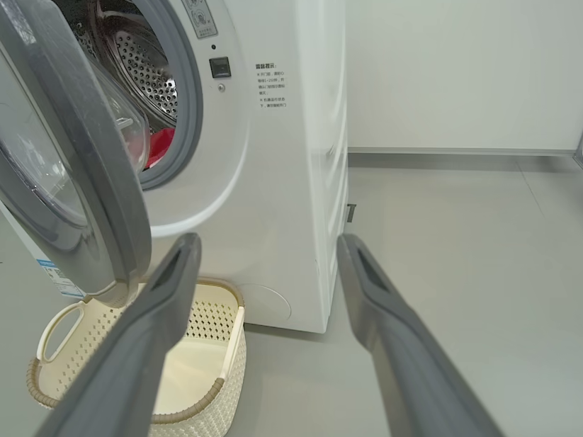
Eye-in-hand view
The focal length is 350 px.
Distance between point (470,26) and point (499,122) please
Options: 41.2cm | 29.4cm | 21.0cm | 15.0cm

21.0cm

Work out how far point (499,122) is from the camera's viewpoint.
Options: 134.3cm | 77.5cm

77.5cm

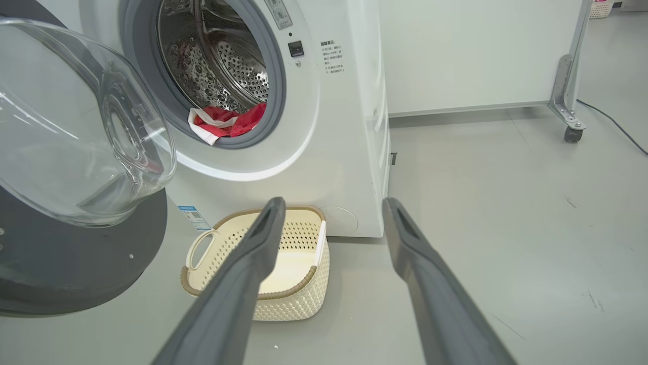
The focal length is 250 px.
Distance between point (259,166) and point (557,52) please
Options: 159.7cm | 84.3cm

84.3cm

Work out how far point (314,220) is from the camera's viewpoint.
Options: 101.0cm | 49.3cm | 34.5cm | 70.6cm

49.3cm

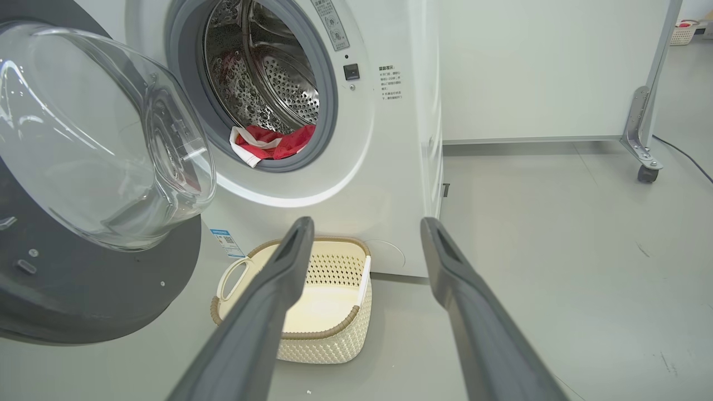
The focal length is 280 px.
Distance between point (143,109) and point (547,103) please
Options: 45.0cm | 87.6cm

87.6cm

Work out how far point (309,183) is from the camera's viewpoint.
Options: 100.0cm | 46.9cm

46.9cm

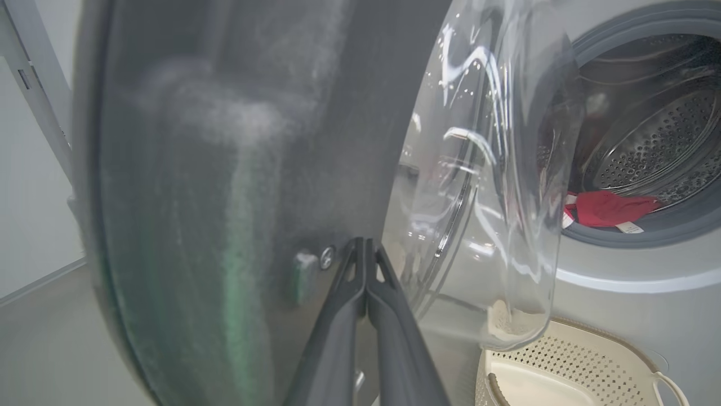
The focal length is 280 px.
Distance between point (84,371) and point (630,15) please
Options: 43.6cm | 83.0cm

83.0cm

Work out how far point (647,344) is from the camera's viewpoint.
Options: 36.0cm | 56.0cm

36.0cm

